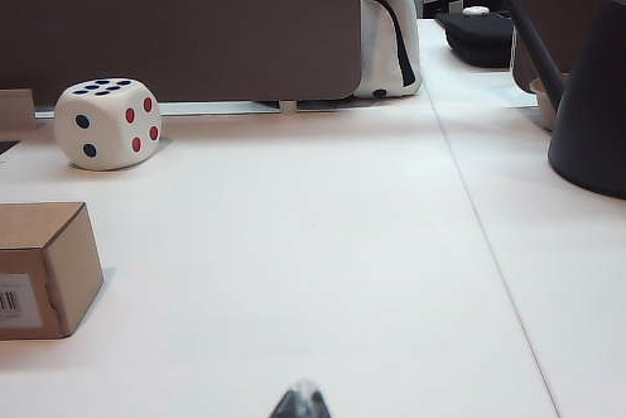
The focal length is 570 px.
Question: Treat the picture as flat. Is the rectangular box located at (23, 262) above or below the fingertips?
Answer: Above.

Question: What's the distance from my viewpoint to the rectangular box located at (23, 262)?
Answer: Approximately 34.9 centimetres.

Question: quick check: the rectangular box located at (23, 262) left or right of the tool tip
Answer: Left.

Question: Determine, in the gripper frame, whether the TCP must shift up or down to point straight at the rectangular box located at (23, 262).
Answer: Down.

